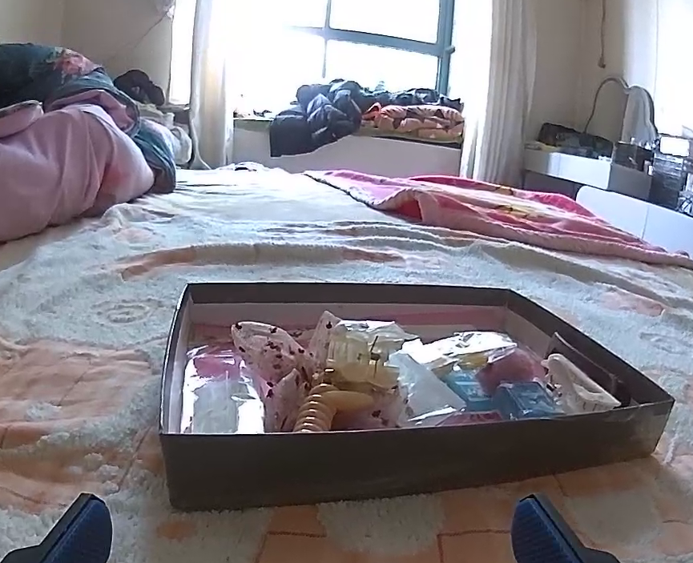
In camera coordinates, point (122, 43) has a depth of two thousand four hundred seventy-eight millimetres.
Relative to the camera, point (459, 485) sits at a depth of two hundred twenty-three millimetres.
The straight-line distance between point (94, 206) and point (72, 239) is two hundred thirty-seven millimetres.
